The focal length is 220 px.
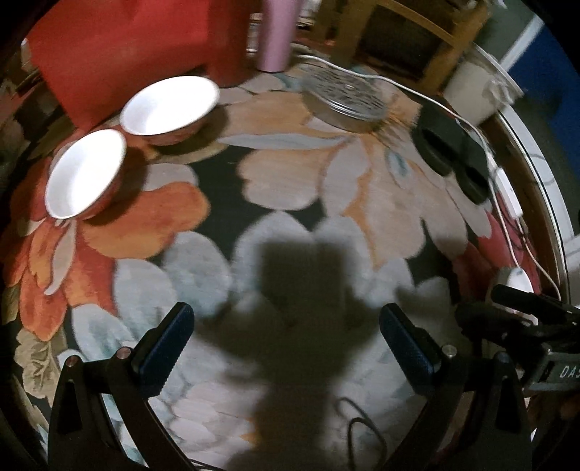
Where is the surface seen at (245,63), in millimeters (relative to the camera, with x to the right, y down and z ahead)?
(-67, -271, 256)

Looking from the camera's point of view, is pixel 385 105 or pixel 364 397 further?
pixel 385 105

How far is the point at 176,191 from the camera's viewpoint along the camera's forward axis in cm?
20.5

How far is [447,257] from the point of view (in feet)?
0.81

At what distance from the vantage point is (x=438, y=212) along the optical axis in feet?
0.89

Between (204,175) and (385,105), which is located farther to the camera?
(385,105)

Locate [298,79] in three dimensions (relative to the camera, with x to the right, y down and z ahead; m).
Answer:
(0.018, -0.281, 0.314)

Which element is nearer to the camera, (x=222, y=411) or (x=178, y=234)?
(x=222, y=411)

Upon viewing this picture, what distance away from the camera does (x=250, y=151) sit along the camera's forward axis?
9.38 inches

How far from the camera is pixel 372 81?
0.37m

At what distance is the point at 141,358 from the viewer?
2.40 inches

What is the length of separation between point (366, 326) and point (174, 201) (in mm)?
228

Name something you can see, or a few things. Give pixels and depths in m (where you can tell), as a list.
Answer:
- thin white cable (462, 120)
- tufted pile rug (290, 170): 0.239 m
- white power strip (507, 188)
- round perforated metal lid (346, 99): 0.257 m
- pink smooth cylinder (276, 32)

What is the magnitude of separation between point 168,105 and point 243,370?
306 millimetres

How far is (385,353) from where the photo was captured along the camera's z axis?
191mm

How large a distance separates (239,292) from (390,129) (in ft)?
1.11

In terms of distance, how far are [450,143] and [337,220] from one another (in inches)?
10.79

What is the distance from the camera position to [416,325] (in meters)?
0.21
